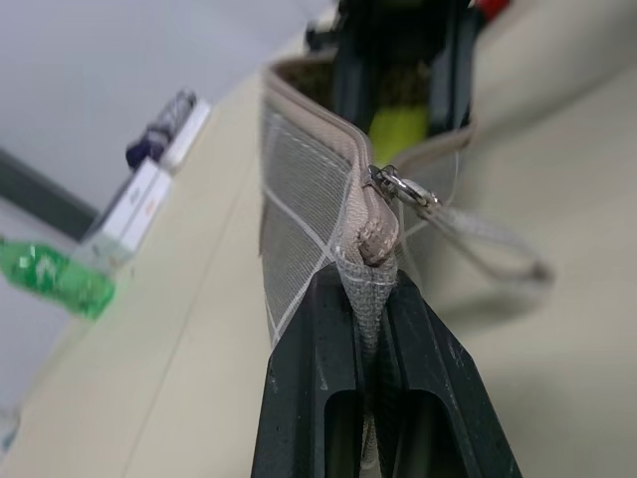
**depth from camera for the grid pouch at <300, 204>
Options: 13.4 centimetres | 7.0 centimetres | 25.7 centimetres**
13.4 centimetres

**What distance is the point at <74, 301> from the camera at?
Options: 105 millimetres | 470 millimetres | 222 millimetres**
470 millimetres

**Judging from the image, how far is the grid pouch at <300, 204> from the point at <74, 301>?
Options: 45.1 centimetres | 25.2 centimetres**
45.1 centimetres

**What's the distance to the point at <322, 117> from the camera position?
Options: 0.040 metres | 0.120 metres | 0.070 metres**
0.120 metres

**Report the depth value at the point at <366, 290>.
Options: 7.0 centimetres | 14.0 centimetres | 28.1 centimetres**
7.0 centimetres

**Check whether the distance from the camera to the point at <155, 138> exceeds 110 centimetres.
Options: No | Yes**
No

